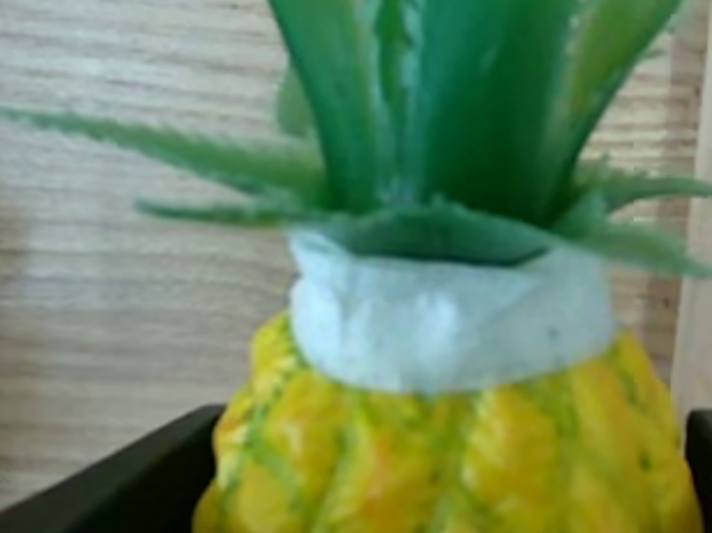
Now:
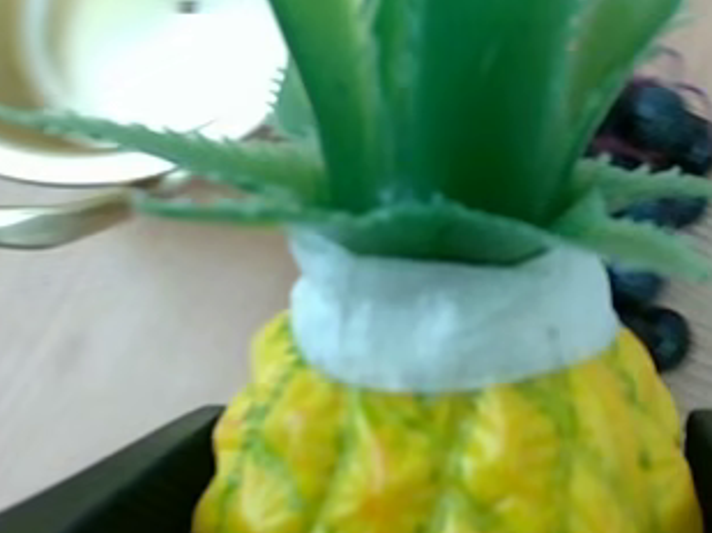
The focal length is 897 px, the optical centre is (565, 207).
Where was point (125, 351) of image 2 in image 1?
out of view
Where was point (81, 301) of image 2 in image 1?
out of view
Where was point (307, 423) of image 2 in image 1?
moved
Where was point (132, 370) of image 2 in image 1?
out of view
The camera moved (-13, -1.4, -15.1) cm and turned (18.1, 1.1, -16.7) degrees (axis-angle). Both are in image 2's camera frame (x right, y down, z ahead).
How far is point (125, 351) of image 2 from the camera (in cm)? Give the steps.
Match in image 1: out of view, so can't triangulate
Estimated depth ≈ 31.5 cm
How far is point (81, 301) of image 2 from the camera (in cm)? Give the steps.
Match in image 1: out of view, so can't triangulate
Estimated depth ≈ 31.9 cm
